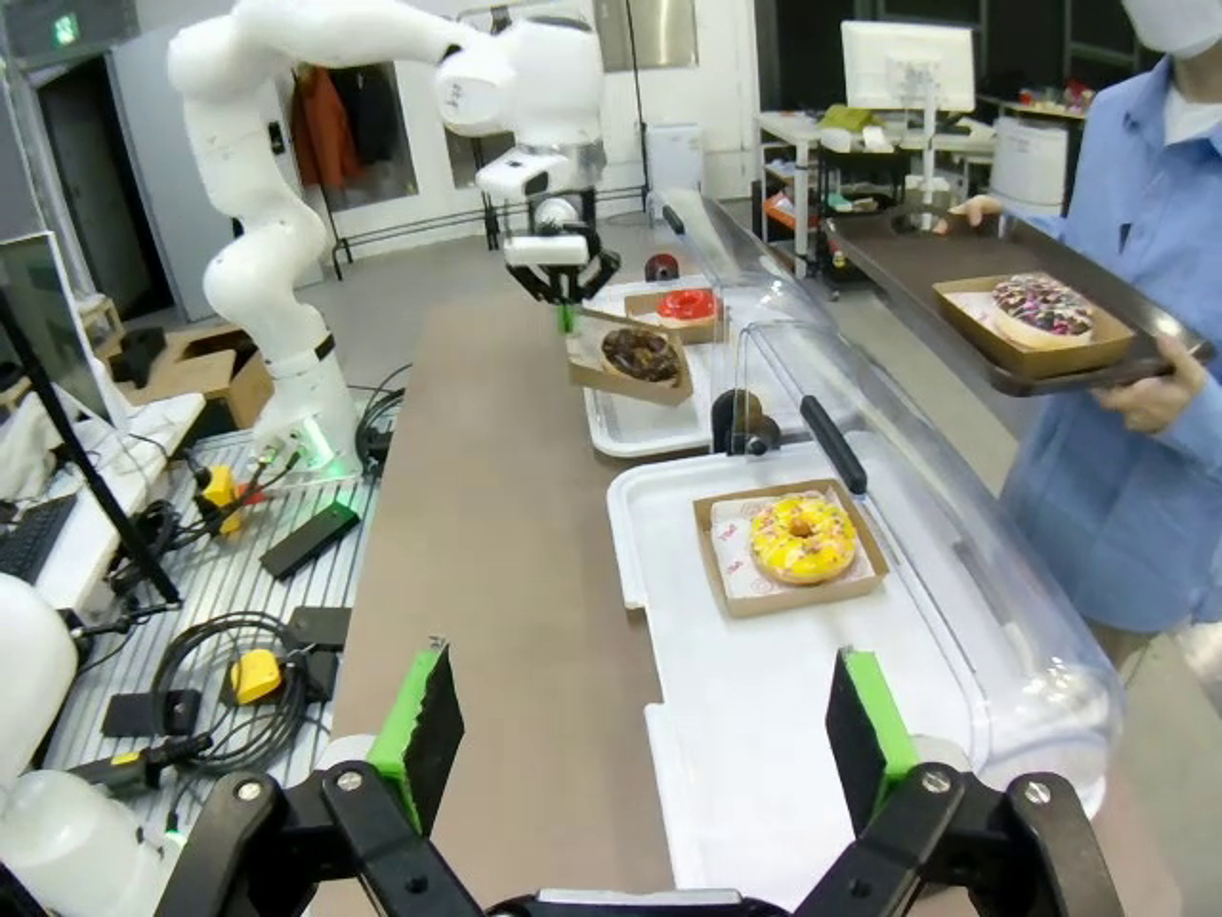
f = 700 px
Centring the yellow donut horizontally in the photo means moving it to the left.
Horizontal move in the image needed to bring the yellow donut to the shallow brown cardboard tray at 592,377: left.
The shallow brown cardboard tray at 592,377, when compared with the cardboard box at 833,591 in the photo, sits on the left.
To get the white plastic display tray at 745,765 to the position of the cardboard box at 833,591, move it in camera terms 8.9 cm right, 10.6 cm up and 9.9 cm forward.
the white plastic display tray at 745,765 is the destination; in depth from the camera, the shallow brown cardboard tray at 592,377 goes closer
The vertical direction in the picture that takes the white plastic display tray at 745,765 to the yellow donut is up.
The white plastic display tray at 745,765 is the target; the vertical direction the shallow brown cardboard tray at 592,377 needs to travel in the image is down.
